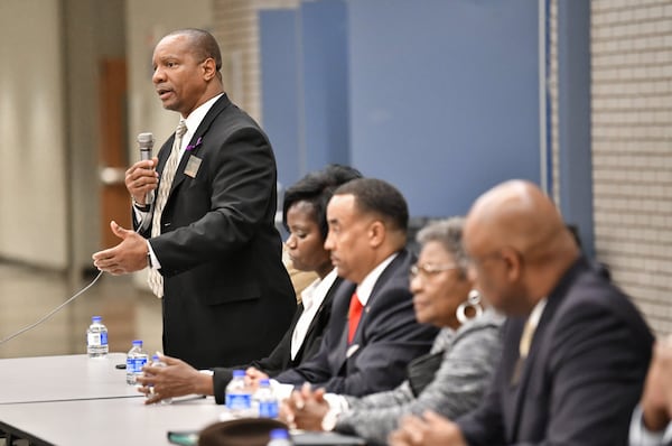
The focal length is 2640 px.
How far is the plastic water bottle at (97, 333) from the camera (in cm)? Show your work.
Edges: (97, 315), (97, 357)
True size ≈ 16.6 cm
Size in the image = 357 - 315 = 42 px
Distance from the camera = focal length * true size / size in the image = 2640 * 16.6 / 42 = 1043.4 cm
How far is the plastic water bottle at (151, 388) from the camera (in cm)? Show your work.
Edges: (156, 352), (164, 403)
True size ≈ 15.8 cm
Size in the image = sqrt((164 - 156)^2 + (403 - 352)^2) = 52 px
Distance from the camera = focal length * true size / size in the image = 2640 * 15.8 / 52 = 802.2 cm
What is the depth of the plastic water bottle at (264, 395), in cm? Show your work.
Edges: (263, 378), (274, 418)
True size ≈ 10.9 cm
Size in the image = sqrt((274 - 263)^2 + (418 - 378)^2) = 41 px
Distance from the camera = focal length * true size / size in the image = 2640 * 10.9 / 41 = 701.9 cm
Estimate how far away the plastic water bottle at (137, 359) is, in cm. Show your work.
Edges: (139, 340), (132, 384)
True size ≈ 15.6 cm
Size in the image = sqrt((139 - 132)^2 + (384 - 340)^2) = 45 px
Distance from the camera = focal length * true size / size in the image = 2640 * 15.6 / 45 = 915.2 cm
